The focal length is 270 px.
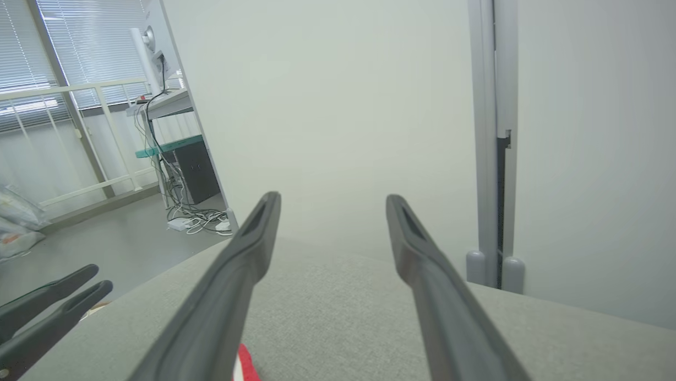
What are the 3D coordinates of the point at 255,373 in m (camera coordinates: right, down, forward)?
(-0.079, 0.174, 0.255)

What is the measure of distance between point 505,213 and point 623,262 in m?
0.19

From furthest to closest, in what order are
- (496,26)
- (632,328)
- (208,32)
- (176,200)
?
1. (176,200)
2. (208,32)
3. (496,26)
4. (632,328)

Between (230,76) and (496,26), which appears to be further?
(230,76)

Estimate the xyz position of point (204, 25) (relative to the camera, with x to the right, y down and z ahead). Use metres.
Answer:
(-0.437, -0.539, 0.858)

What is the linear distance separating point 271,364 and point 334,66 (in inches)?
23.50

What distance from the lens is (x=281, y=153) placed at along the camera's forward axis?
2.868ft

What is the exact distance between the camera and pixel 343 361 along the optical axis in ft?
0.86

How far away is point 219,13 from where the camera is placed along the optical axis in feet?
2.60

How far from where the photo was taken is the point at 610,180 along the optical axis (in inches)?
16.21

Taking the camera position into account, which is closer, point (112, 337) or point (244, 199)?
point (112, 337)

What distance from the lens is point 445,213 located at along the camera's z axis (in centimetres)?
60.7

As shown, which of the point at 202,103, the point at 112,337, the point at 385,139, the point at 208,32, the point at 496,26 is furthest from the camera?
the point at 202,103

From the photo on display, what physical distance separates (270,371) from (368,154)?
509 millimetres

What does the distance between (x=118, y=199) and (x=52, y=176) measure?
21.59 inches

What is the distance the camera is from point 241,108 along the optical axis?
905 mm

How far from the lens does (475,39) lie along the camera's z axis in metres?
0.46

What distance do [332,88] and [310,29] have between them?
14.6 cm

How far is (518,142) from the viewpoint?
474mm

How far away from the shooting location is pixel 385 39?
1.787 ft

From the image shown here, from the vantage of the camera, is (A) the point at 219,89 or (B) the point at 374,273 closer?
(B) the point at 374,273

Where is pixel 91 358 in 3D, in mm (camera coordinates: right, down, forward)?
(-306, 209, 318)

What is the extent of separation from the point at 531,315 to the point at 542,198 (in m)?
0.28
